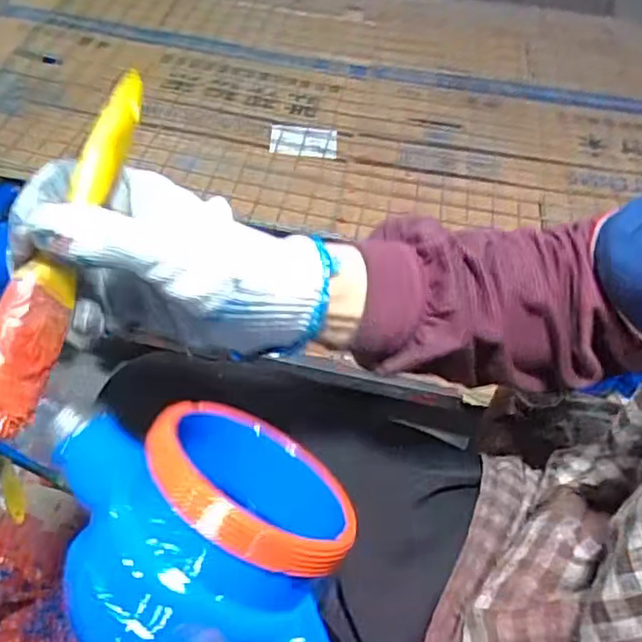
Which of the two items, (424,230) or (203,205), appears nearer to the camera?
(203,205)

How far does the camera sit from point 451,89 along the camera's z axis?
115.2 cm

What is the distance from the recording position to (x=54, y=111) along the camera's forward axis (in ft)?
3.175

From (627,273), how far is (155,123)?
820mm

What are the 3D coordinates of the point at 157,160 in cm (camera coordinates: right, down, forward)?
(-24.3, -23.8, 94.4)

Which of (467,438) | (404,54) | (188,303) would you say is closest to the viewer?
(188,303)

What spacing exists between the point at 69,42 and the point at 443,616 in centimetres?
110.3

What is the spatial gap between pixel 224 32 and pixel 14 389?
1107 millimetres

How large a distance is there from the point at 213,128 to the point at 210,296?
779mm

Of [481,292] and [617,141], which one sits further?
[617,141]

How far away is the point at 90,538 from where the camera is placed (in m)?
0.217

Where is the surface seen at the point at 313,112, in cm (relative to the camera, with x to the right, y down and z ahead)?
(-1.3, -34.5, 106.9)

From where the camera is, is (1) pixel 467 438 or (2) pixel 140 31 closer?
(1) pixel 467 438

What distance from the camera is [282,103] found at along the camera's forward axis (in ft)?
3.488

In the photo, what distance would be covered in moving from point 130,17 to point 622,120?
2.910 ft

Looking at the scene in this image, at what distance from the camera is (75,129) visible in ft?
3.084

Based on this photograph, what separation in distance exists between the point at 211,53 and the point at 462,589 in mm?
1016

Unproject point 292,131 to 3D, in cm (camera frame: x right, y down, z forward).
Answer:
(-4.6, -30.1, 102.1)

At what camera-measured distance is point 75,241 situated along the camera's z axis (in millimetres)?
247

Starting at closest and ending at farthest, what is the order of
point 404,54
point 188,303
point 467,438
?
point 188,303
point 467,438
point 404,54

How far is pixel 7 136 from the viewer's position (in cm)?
90.8

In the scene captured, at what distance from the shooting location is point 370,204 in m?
0.927

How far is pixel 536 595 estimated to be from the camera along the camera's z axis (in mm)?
379
